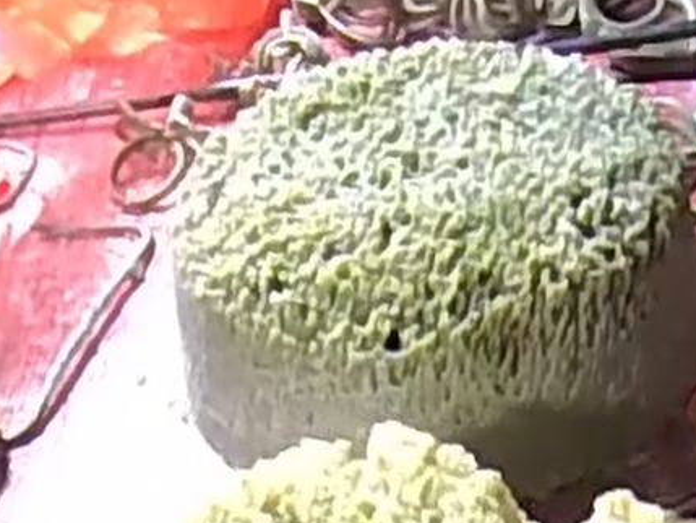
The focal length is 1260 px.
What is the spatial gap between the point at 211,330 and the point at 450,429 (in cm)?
5.0

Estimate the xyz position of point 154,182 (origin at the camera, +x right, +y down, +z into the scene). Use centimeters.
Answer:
(-5.1, -2.1, 34.1)

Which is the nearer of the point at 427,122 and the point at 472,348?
the point at 472,348

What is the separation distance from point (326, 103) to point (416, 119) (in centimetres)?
2.7

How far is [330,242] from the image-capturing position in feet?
0.773

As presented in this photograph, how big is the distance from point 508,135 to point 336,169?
1.39 inches

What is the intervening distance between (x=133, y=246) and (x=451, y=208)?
0.111 m

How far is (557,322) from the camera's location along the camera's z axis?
22.2 cm

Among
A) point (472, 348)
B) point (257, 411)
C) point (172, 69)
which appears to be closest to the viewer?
point (472, 348)

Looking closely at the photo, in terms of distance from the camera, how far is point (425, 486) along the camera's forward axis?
0.189 m

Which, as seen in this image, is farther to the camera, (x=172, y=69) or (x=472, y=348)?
(x=172, y=69)

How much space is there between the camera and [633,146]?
0.807 feet

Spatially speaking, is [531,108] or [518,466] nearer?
[518,466]

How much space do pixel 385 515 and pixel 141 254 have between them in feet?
0.477

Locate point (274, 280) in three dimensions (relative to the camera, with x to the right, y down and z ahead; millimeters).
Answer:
(-13, 3, 233)

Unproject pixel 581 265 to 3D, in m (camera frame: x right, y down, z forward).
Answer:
(0.042, 0.001, 0.223)

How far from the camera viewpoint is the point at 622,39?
34.8 centimetres

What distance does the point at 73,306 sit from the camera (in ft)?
1.003

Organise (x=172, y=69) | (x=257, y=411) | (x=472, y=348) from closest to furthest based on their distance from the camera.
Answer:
(x=472, y=348)
(x=257, y=411)
(x=172, y=69)

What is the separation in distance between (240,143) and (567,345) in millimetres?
89

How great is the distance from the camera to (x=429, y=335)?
22.1 cm

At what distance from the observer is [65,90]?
0.393 m

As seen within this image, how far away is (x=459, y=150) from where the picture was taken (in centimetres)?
25.2
